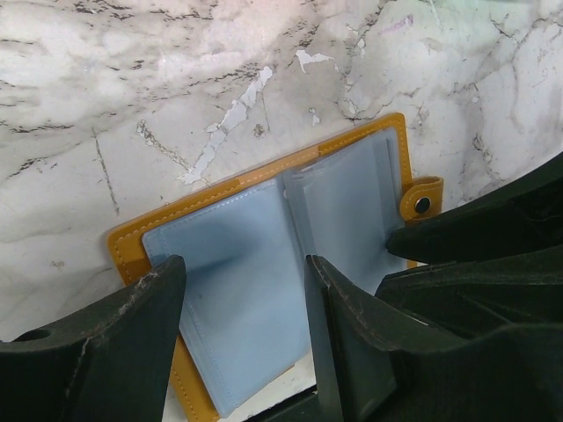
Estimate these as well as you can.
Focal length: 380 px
What's the approach-axis offset to the card holder at (266, 207) from the fingertips? I need it in cm.
Answer:
3.1 cm
By how much, and which way, is the card holder at (266, 207) off to the side of the gripper? I need it in cm.
Answer:
right by 0.9 cm
